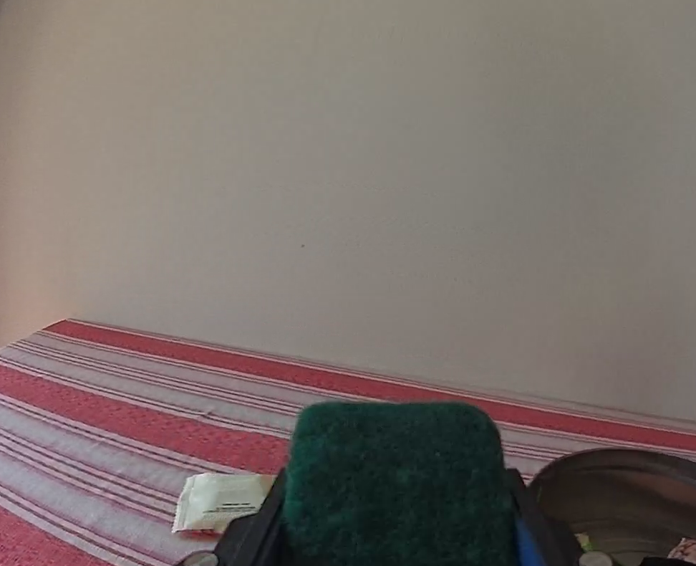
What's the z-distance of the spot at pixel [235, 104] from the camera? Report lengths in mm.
About 488 millimeters.
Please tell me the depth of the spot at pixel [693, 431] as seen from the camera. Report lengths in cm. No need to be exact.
About 44 centimeters.
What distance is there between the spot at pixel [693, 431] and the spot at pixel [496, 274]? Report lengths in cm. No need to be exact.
About 37 centimeters.
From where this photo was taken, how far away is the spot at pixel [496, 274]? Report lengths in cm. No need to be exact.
About 49 centimeters.
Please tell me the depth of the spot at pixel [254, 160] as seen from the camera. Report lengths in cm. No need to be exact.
About 50 centimeters.
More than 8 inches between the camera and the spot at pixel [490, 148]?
Yes.
